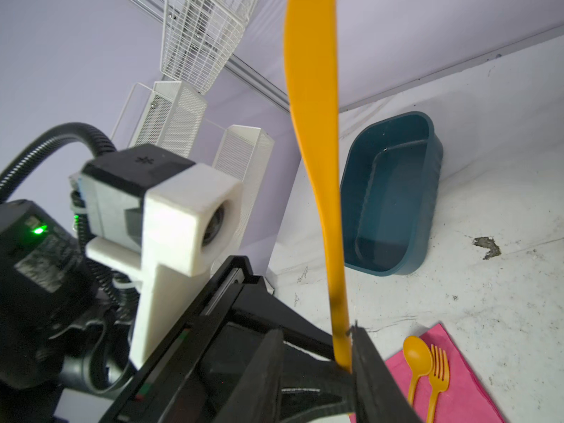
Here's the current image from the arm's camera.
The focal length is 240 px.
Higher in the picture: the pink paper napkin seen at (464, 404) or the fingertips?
the fingertips

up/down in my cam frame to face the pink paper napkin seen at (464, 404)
down

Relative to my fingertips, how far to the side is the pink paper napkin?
17.1 cm to the right

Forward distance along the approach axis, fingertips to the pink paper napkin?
approximately 8.0 cm

